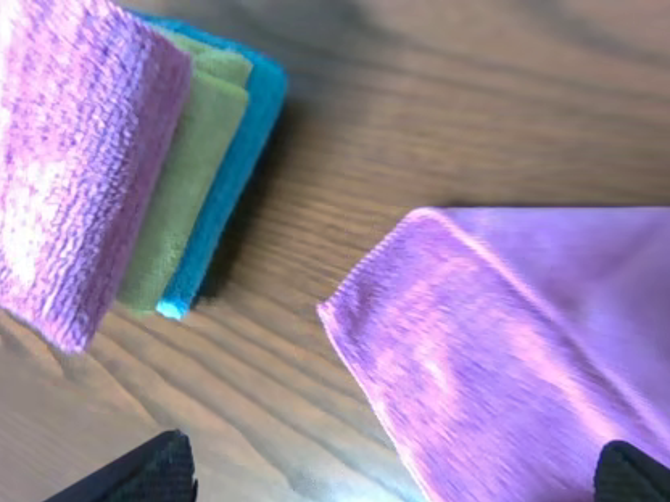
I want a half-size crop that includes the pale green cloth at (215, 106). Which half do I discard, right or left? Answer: Right.
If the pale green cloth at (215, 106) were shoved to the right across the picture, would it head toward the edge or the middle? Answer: The middle.
